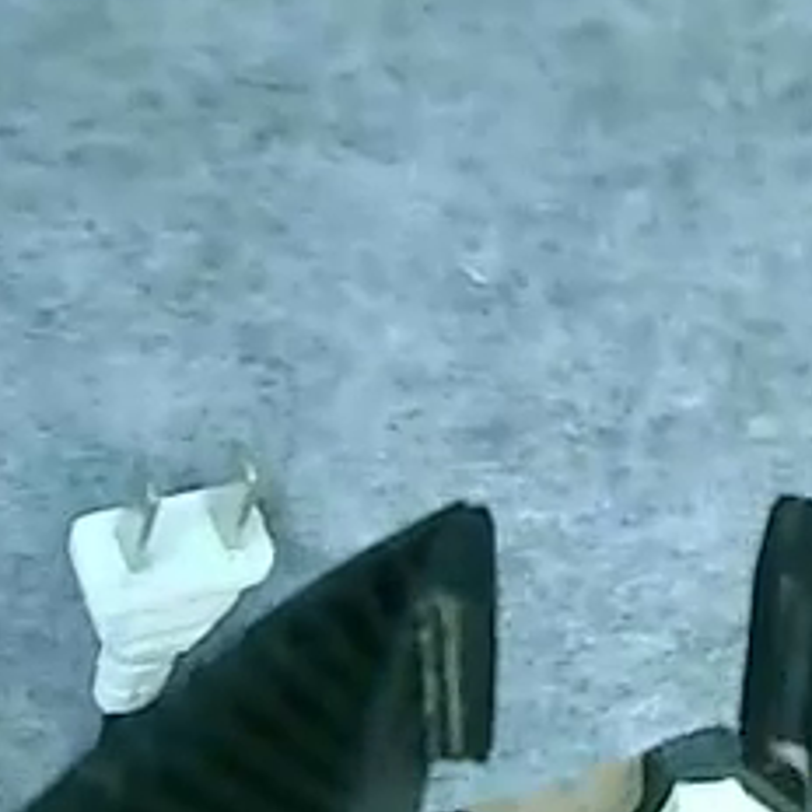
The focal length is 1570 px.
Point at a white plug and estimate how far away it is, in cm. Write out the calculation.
Pixel: (166, 561)
Endpoints: (92, 616), (268, 570)
Apparent span = √((268 − 92)² + (616 − 570)²) = 182 px
Actual span ≈ 2.3 cm
Distance from the camera = focal length × actual span / apparent span = 1570 × 2.3 / 182 = 19.8 cm
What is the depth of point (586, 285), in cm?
17.9
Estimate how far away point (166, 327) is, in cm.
18.3
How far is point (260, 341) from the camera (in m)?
0.185
